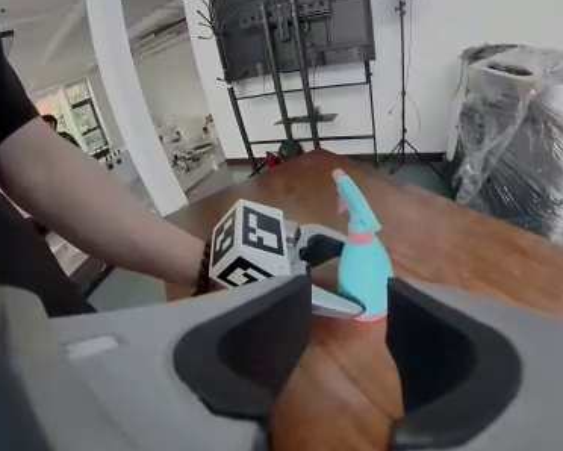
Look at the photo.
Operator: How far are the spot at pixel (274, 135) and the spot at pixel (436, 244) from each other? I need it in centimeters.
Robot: about 186.2 centimeters
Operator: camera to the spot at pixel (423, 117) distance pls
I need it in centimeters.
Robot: about 133.1 centimeters
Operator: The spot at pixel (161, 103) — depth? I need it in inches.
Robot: about 171.1 inches
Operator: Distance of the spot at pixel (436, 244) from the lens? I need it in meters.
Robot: about 0.357 meters
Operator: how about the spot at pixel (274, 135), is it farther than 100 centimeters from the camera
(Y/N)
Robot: Y
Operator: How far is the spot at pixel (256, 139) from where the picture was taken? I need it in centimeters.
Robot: about 209.8 centimeters
